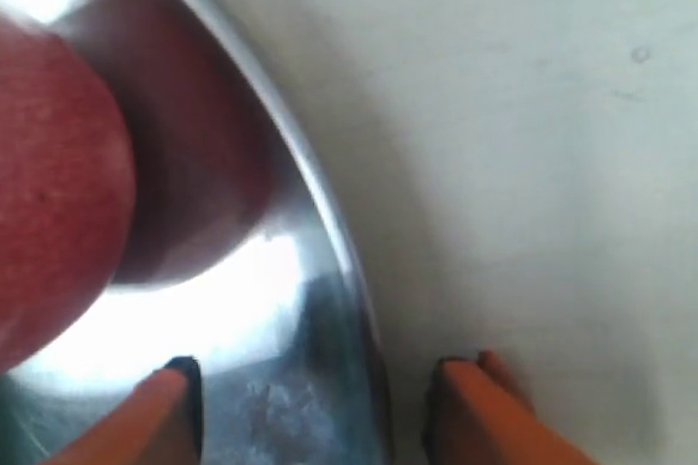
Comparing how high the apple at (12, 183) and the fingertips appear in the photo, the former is higher.
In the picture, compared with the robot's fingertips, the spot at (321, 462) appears lower.
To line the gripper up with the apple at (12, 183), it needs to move 5.1 cm to the left.
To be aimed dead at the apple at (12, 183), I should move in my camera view up.
